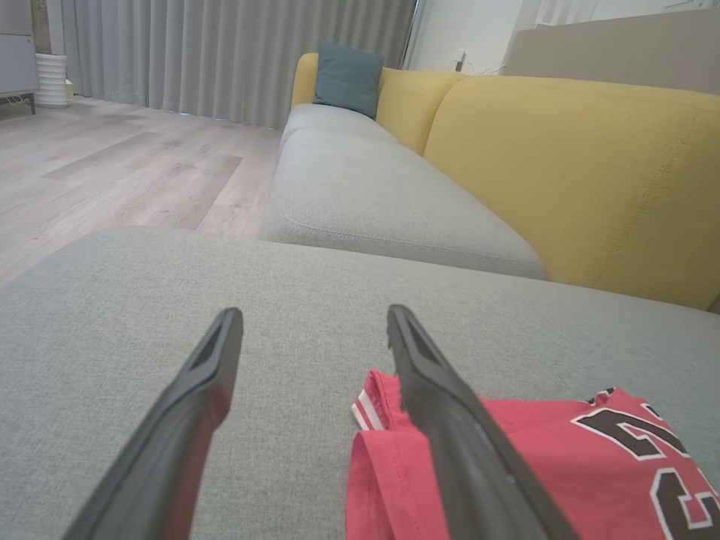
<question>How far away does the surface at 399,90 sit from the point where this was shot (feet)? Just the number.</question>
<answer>7.2</answer>
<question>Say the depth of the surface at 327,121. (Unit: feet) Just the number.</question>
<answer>5.9</answer>
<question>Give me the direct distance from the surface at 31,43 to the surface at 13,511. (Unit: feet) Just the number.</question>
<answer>10.5</answer>
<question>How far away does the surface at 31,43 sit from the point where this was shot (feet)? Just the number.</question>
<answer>6.9</answer>
